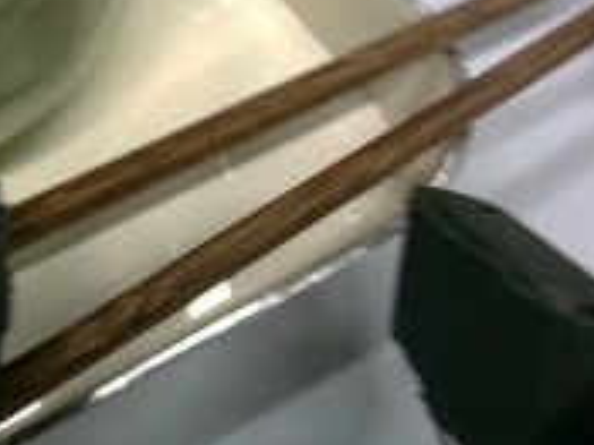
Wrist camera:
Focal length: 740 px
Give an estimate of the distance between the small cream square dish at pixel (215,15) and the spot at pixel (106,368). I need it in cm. 7.6 cm
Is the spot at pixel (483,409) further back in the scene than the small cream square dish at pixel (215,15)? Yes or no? no
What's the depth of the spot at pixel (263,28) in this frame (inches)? 5.7 in
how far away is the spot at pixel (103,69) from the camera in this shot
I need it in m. 0.140 m
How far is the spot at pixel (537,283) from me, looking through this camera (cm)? 7.4 cm
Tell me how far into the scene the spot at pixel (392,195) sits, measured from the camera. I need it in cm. 12.6 cm
